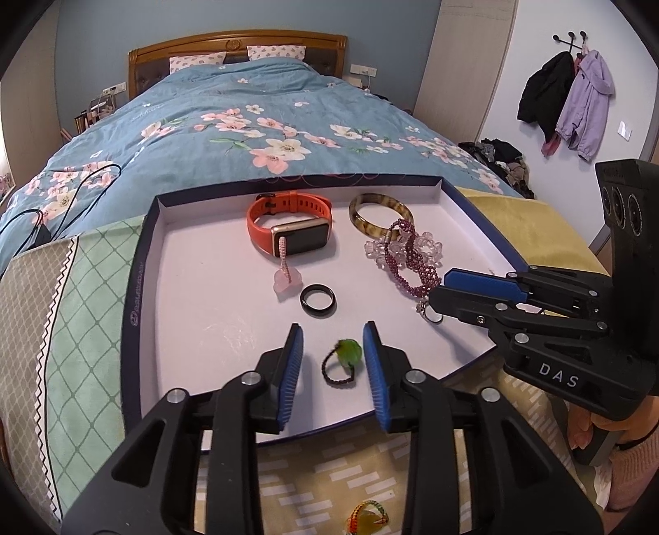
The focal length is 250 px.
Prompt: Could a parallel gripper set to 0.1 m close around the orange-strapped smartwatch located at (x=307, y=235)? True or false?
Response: True.

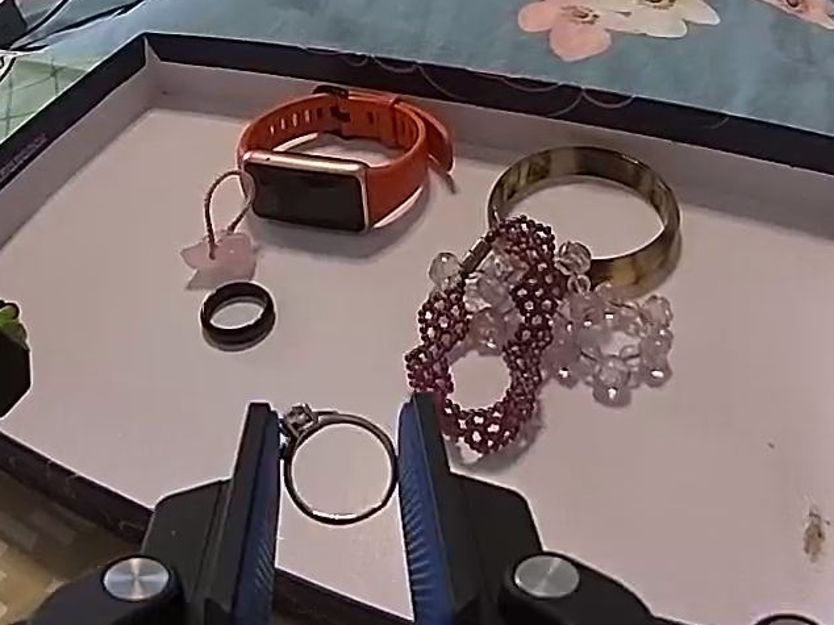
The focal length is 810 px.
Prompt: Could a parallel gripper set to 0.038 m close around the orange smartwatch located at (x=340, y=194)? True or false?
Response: False.

